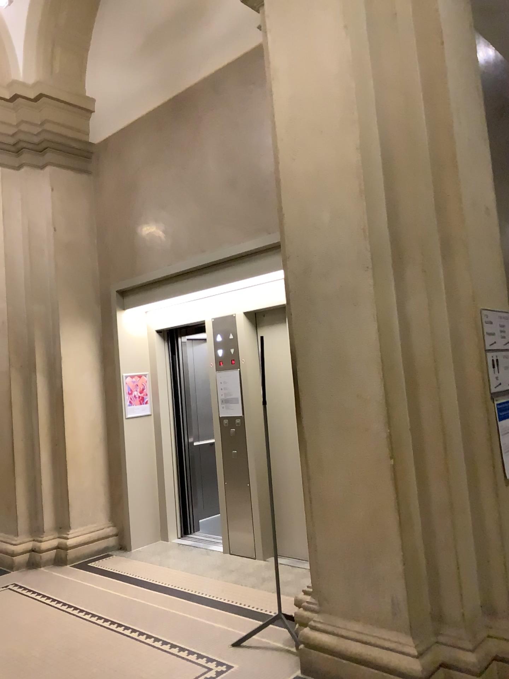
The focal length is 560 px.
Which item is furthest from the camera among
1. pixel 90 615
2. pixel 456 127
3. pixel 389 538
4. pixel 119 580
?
pixel 119 580

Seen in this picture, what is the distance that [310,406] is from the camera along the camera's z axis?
119 inches

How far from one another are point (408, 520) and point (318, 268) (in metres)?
1.36

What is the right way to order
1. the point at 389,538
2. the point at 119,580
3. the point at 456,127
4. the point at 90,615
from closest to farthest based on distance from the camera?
1. the point at 389,538
2. the point at 456,127
3. the point at 90,615
4. the point at 119,580

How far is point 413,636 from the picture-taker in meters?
2.68

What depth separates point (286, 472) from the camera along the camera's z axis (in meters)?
4.80

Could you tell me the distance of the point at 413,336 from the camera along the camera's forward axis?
9.30 ft

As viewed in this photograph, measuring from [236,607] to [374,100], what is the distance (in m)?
3.33

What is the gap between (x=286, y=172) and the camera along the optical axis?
315 centimetres

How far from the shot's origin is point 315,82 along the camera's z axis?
3.05 meters

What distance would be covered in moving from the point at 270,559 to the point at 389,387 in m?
2.69

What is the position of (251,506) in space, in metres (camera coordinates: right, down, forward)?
(-0.01, 1.51, 4.88)

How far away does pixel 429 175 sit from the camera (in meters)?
2.94

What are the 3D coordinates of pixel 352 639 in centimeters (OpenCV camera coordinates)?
(49, 151, 278)

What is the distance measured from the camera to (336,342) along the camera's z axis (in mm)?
2941

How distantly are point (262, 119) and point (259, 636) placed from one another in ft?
12.0

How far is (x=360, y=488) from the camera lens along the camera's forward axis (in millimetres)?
2854

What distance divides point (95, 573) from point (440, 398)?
3549mm

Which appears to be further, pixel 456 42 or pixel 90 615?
pixel 90 615

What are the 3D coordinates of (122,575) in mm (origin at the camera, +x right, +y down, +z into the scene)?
(-1105, 2045, 4742)

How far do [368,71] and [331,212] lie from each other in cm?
76

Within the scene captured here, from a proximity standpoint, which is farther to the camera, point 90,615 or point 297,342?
point 90,615

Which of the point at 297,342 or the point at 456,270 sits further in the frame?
the point at 297,342
